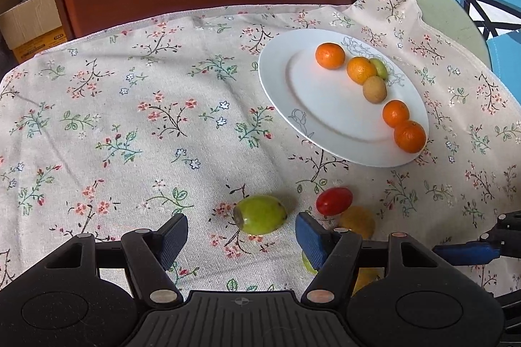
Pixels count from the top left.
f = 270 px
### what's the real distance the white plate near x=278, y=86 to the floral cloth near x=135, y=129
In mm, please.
138

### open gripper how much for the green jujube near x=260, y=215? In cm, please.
3.5

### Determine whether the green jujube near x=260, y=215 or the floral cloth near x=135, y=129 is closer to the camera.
green jujube

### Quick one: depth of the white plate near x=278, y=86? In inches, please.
9.8

